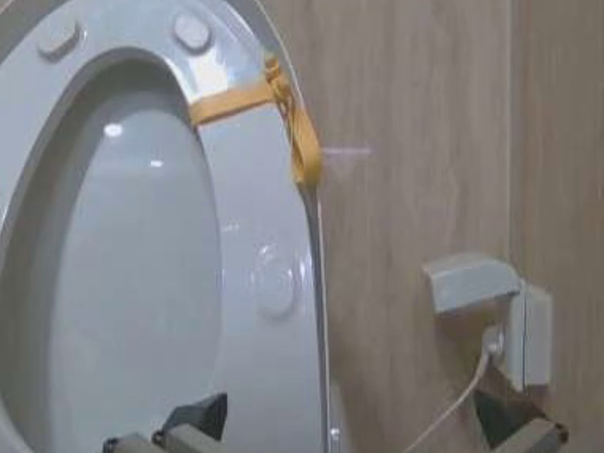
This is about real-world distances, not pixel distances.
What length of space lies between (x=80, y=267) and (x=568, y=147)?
0.54 m

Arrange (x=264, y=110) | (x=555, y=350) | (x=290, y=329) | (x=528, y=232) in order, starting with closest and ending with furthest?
(x=290, y=329)
(x=264, y=110)
(x=555, y=350)
(x=528, y=232)

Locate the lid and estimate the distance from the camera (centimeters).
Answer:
(11,100), 50.4 centimeters

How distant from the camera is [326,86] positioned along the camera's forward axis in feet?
2.54

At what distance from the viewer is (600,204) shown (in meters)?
0.51

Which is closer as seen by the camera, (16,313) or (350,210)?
(16,313)

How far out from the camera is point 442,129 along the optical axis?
0.76m

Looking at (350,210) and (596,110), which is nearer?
(596,110)

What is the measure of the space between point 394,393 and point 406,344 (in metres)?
0.06

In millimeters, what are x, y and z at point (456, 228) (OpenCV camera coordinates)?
(233, 2, 751)

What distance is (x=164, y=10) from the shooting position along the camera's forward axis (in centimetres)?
51.9

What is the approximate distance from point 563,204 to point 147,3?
0.49 meters

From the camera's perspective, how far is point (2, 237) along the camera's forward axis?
0.47 m

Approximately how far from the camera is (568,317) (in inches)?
22.52

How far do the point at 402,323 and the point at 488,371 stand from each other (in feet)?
0.44

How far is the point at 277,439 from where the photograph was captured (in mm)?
397

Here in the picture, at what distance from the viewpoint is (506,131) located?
2.473ft

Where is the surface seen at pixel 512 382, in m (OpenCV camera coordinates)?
(0.273, 0.151, 0.639)
